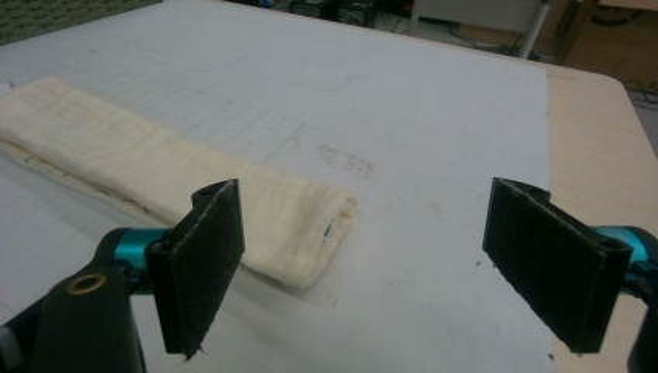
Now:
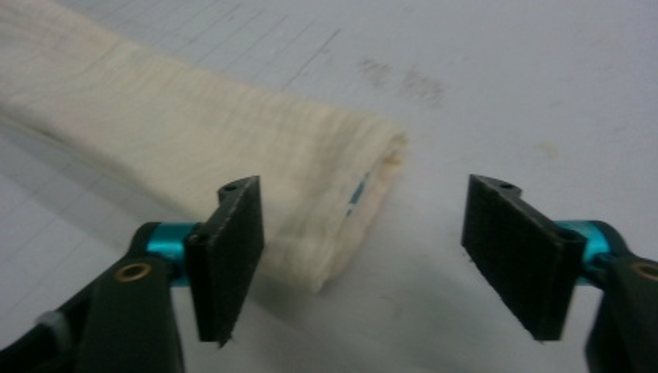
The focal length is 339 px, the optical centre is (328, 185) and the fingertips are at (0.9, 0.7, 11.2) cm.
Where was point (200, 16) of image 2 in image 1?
[202, 107]
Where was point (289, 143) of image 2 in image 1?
[280, 202]
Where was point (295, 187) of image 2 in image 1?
[286, 230]
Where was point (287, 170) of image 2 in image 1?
[280, 219]
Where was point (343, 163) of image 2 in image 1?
[318, 214]
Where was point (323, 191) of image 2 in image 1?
[306, 230]
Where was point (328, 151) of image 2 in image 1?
[306, 207]
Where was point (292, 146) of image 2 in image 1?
[282, 204]
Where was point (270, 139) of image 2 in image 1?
[267, 199]
